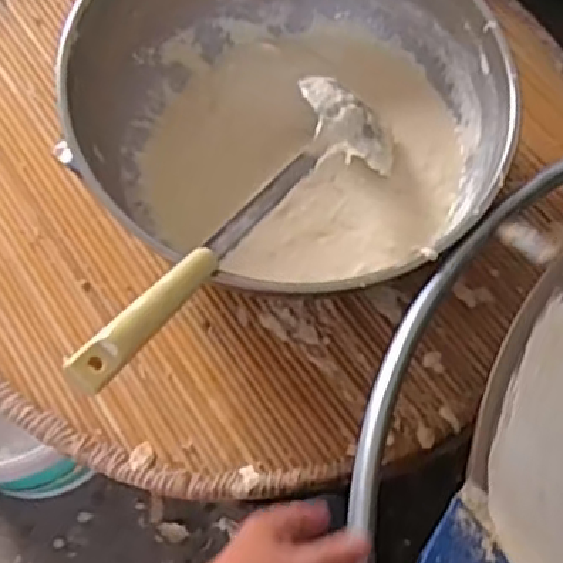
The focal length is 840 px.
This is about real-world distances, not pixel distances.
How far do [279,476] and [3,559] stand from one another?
561 mm

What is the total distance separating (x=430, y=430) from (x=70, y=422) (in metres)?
0.280

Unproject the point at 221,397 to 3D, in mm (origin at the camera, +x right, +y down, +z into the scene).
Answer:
(-47, 92, 671)

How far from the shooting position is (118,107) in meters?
0.732

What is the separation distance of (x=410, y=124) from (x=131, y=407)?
0.345 metres

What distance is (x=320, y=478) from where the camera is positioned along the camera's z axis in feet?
2.086

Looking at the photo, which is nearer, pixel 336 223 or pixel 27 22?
pixel 336 223

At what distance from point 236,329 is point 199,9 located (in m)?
0.296

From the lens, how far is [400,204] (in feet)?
2.333

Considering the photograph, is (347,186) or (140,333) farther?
(347,186)

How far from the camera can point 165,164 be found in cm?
73.6

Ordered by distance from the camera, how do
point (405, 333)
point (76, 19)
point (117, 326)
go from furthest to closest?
point (76, 19), point (405, 333), point (117, 326)

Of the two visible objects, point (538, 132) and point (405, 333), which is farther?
point (538, 132)

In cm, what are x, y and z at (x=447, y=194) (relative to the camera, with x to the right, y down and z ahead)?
(14.1, -7.4, 70.8)

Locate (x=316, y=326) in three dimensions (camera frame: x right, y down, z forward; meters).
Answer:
(0.029, 0.037, 0.700)

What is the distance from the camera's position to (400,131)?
29.52 inches

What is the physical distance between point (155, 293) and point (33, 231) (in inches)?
9.68

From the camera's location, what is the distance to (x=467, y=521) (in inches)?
18.14

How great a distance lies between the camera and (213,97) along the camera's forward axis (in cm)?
75.9

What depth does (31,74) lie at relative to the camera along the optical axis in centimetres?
83.1

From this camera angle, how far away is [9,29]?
84.7 cm

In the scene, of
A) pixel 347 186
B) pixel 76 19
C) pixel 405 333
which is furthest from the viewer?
pixel 347 186

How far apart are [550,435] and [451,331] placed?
0.191 m
